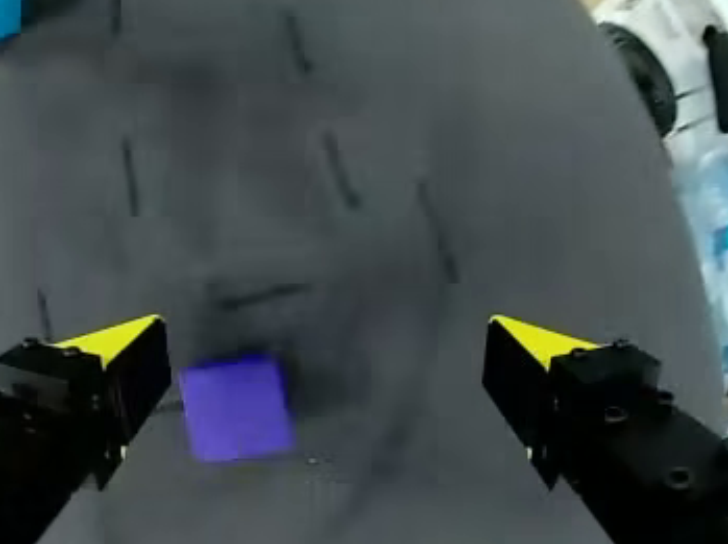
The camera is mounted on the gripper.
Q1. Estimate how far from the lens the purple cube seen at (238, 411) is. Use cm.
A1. Maybe 12.6 centimeters.

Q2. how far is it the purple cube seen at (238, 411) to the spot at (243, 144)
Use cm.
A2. Close to 10.5 centimeters.

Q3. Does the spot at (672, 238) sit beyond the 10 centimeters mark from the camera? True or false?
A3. true

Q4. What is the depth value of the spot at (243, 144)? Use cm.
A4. The spot at (243, 144) sits about 16.9 centimeters away.

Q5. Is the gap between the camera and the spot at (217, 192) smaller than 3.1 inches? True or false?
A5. false

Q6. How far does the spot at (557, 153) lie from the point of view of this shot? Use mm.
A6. Around 210 millimeters.

